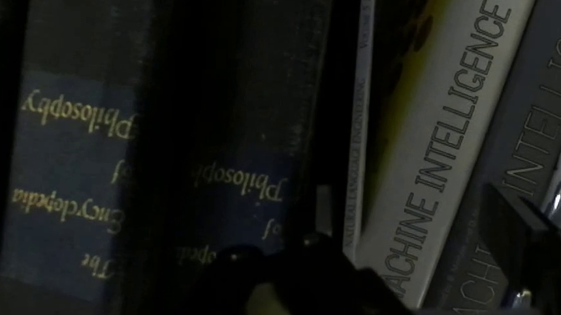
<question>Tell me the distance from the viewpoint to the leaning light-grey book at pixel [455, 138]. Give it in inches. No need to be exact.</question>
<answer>8</answer>
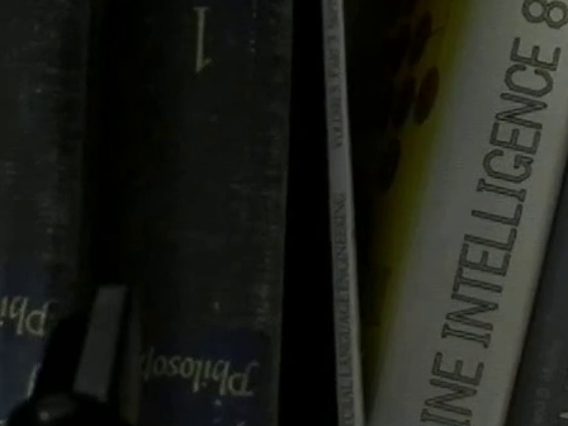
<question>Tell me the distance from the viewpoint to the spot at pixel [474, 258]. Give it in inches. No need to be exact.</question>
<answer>11</answer>
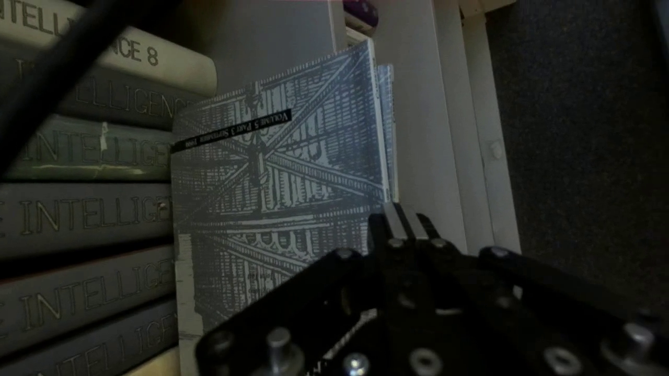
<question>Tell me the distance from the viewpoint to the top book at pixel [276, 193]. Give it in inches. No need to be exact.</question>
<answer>9</answer>
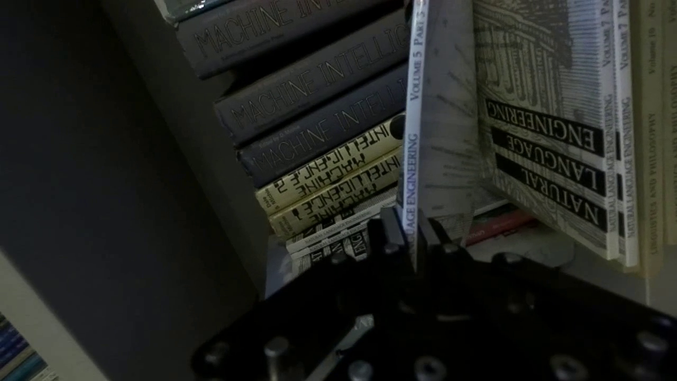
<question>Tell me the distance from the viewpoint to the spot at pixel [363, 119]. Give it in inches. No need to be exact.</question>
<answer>13</answer>
